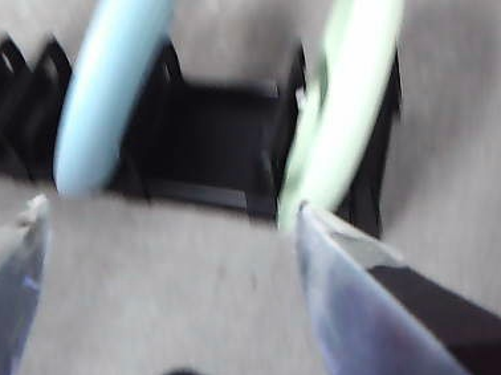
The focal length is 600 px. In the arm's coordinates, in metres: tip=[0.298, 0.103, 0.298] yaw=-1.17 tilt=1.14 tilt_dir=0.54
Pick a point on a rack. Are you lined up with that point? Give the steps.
Rack: at (215, 131)
Where the gripper would land if it went straight down: below the picture
Offset right in the picture ≈ -0.039 m
Offset up in the picture ≈ 0.252 m
Picture right, in the arm's axes = (cos(yaw), sin(yaw)) = (cos(-1.17), sin(-1.17)) = (0.390, -0.921)
Picture up, in the arm's axes = (-sin(yaw), cos(yaw)) = (0.921, 0.390)
Move = offset right × picture right + offset up × picture up = -0.039 × (0.390, -0.921) + 0.252 × (0.921, 0.390) = (0.217, 0.134) m
Target = tip + move = (0.298, 0.103) + (0.217, 0.134) = (0.515, 0.237) m
Distance to move = √(0.217² + 0.134²) = 0.255 m
Lined up (within 0.02 m)? 0.255 ≥ 0.02, so no
